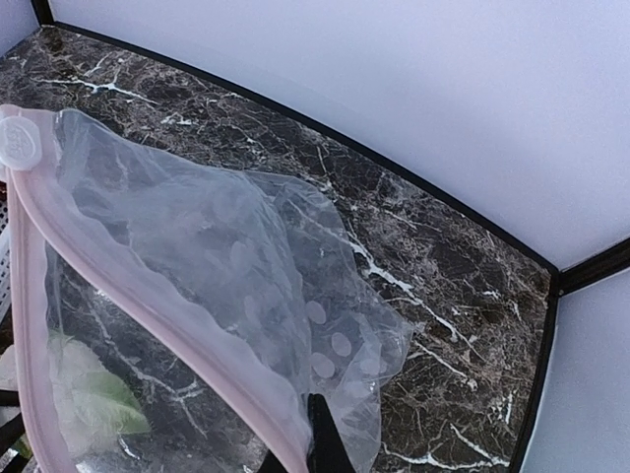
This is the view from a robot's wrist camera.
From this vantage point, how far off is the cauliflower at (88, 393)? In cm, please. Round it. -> 27
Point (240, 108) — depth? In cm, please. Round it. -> 45
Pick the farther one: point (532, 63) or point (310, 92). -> point (310, 92)
